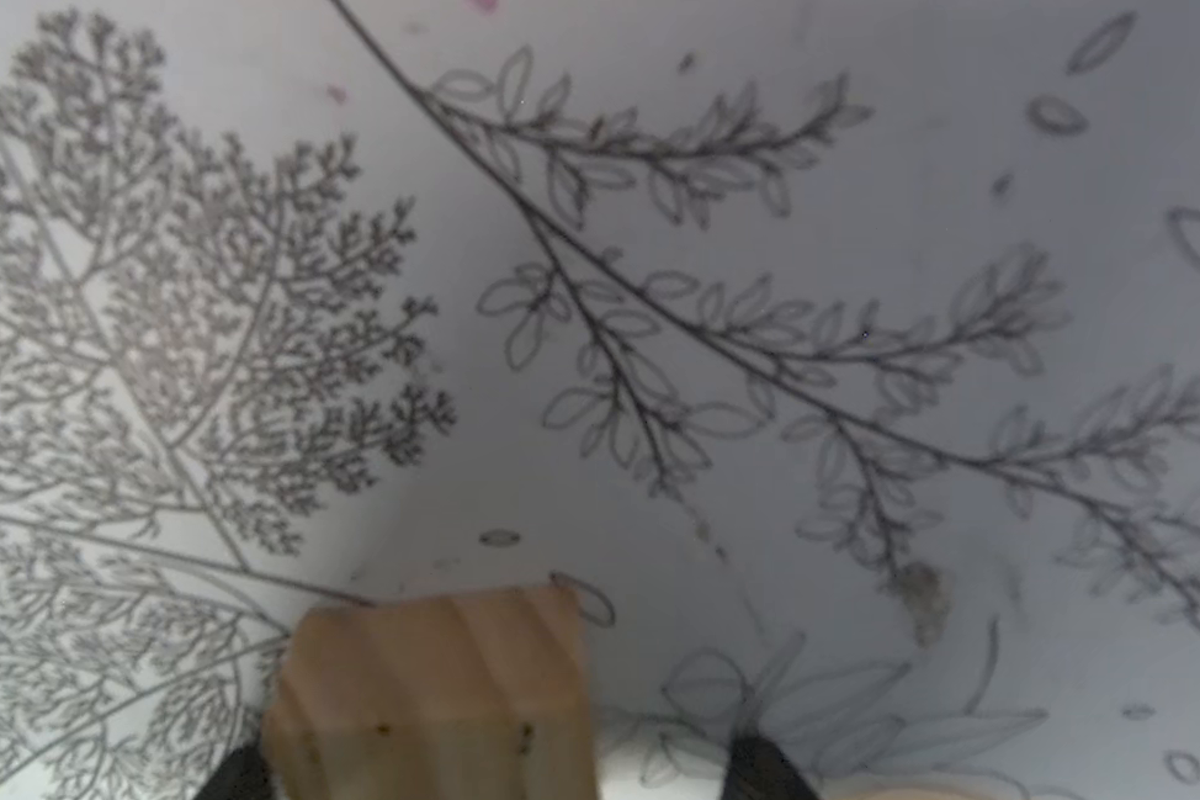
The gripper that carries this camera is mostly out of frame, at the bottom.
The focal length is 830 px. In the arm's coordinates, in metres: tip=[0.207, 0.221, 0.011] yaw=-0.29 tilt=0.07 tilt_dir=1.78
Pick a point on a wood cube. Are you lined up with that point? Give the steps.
Wood cube: pixel (430, 699)
Going straight down, the gripper lands at: (494, 792)
Gap right in the picture ≈ -0.006 m
Gap up in the picture ≈ 0.021 m
Picture right, in the arm's axes = (cos(yaw), sin(yaw)) = (cos(-0.29), sin(-0.29)) = (0.958, -0.286)
Picture up, in the arm's axes = (-sin(yaw), cos(yaw)) = (0.286, 0.958)
Move = gap right · picture right + gap up · picture up = -0.006 · (0.958, -0.286) + 0.021 · (0.286, 0.958) = (0.000, 0.022) m
Target = tip + move = (0.207, 0.221) + (0.000, 0.022) = (0.207, 0.243) m
Length of the move = √(0.000² + 0.022²) = 0.022 m
Lined up (within 0.02 m)? 0.022 ≥ 0.02, so no
